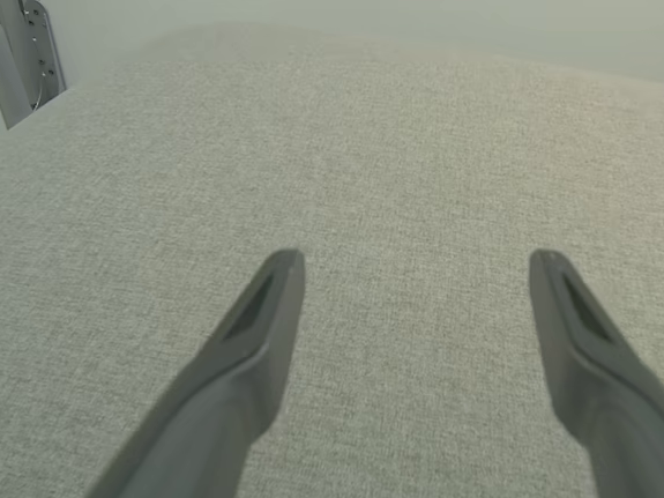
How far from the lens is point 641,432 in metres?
0.065

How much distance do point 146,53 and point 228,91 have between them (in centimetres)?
12.6

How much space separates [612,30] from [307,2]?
0.420m

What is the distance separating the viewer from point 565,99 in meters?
0.398

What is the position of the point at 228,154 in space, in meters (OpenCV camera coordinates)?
(-0.057, -0.053, 0.321)

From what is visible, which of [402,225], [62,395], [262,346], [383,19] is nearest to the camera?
[262,346]

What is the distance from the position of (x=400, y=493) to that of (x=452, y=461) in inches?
0.84

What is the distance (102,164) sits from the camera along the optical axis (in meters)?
0.316

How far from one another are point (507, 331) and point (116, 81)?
0.331 meters

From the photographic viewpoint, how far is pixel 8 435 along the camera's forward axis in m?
0.203

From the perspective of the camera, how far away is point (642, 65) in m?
0.729

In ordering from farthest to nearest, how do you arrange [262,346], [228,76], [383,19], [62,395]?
[383,19] > [228,76] > [62,395] > [262,346]

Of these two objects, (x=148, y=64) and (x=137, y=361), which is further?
(x=148, y=64)

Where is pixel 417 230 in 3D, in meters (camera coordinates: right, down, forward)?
(0.042, -0.009, 0.272)

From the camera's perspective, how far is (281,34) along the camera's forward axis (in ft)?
1.604

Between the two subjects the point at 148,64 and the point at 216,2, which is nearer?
the point at 148,64

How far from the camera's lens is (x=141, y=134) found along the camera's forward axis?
0.340 m

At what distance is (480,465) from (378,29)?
2.323 ft

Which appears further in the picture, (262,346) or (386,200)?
(386,200)

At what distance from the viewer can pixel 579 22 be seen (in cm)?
71.7

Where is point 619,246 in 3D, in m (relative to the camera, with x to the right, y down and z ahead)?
(0.143, -0.001, 0.265)

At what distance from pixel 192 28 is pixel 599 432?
21.29 inches

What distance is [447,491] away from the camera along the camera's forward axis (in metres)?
0.187
